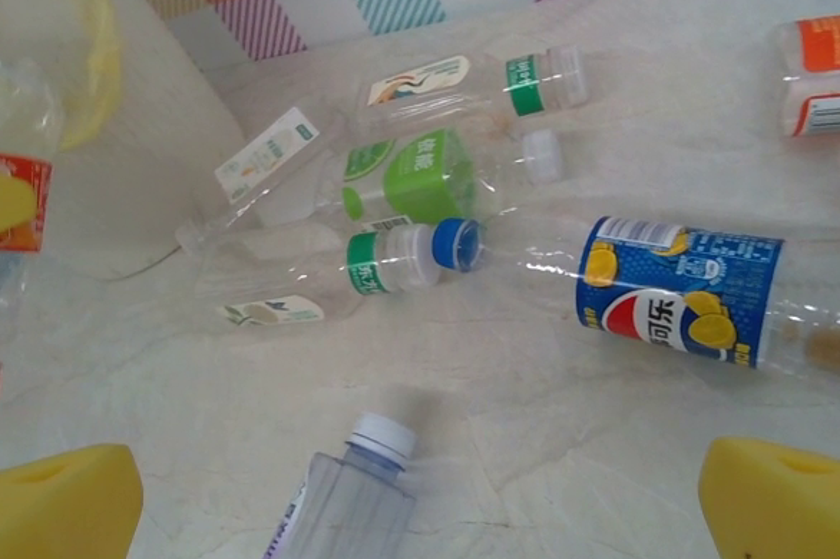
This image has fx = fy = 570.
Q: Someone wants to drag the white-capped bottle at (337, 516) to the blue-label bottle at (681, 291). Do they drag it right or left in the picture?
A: Right.
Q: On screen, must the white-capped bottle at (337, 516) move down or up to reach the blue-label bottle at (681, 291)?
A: Up.
